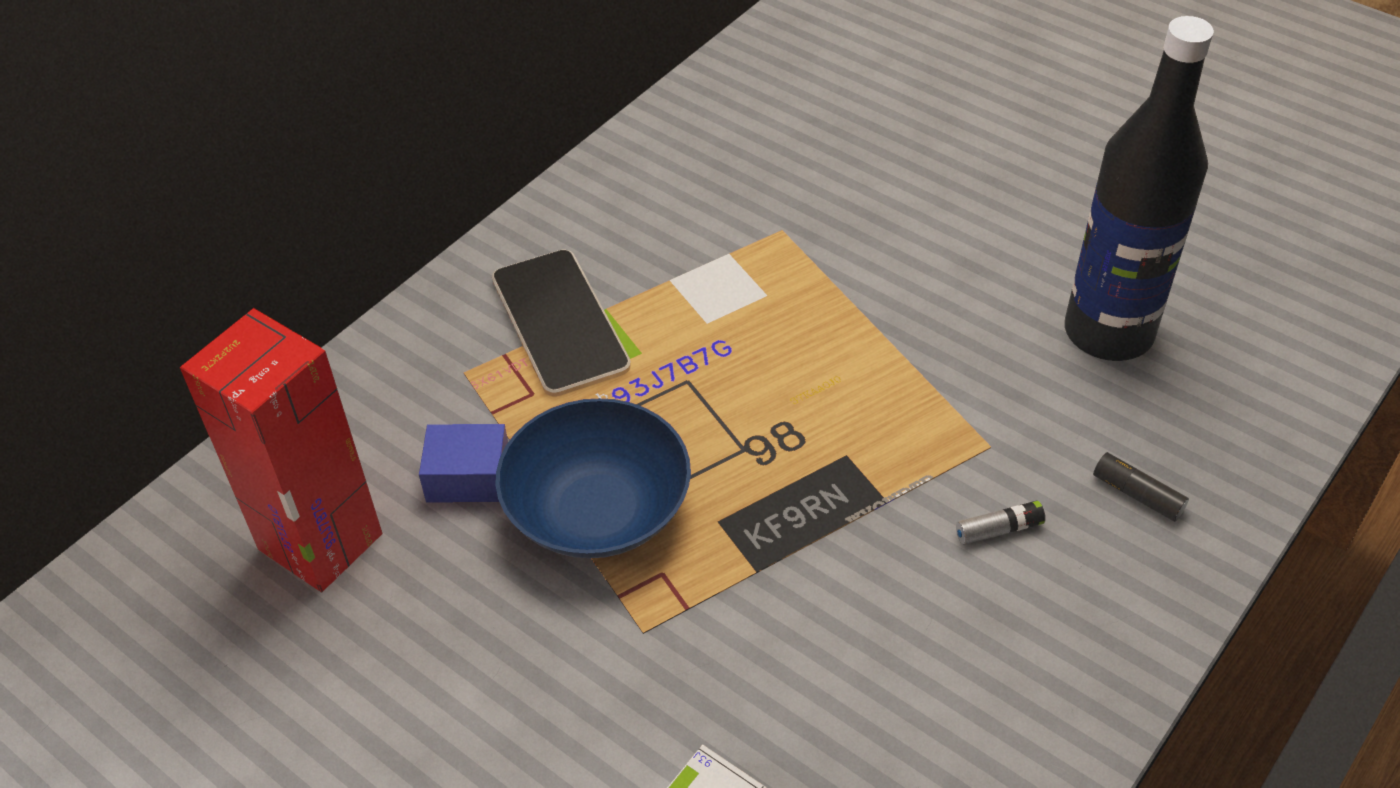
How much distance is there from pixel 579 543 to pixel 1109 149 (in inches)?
19.48

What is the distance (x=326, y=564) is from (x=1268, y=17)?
109.7cm

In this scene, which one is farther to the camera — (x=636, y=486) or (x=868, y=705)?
(x=636, y=486)

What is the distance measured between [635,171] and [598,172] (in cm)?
3.5

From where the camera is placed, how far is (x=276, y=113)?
140.8 centimetres

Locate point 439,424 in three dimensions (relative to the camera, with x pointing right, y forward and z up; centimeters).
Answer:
(-20.2, 116.1, -2.4)

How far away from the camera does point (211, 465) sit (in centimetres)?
118.5

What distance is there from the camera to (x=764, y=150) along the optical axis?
4.660ft

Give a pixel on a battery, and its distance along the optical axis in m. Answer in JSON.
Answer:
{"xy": [1000, 522], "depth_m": 1.112}

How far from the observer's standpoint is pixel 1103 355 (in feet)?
4.05

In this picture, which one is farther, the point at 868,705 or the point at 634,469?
the point at 634,469

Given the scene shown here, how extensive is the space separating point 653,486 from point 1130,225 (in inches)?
16.22

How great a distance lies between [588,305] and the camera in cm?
127.7

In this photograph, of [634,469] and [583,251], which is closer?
[634,469]

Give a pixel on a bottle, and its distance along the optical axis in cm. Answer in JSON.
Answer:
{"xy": [1142, 208], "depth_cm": 111.1}

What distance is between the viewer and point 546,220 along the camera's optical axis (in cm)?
136.3

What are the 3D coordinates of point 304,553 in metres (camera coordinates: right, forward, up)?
(-0.283, 1.067, -0.114)

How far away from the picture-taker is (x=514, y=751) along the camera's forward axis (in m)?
1.02

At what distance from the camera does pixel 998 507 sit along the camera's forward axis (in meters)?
1.14
